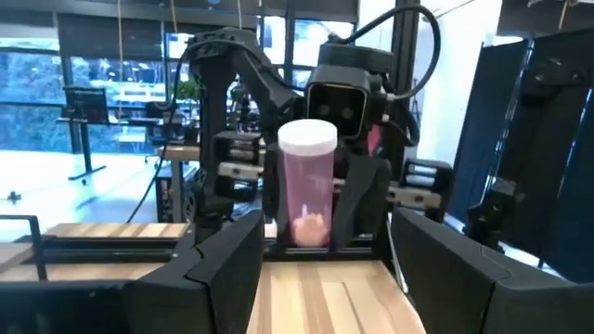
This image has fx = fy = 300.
1. In the camera on the hand, the white cap at [308, 135] is how much up or down from the gripper center line?
1: down by 1 inch
2: up by 1 inch
2
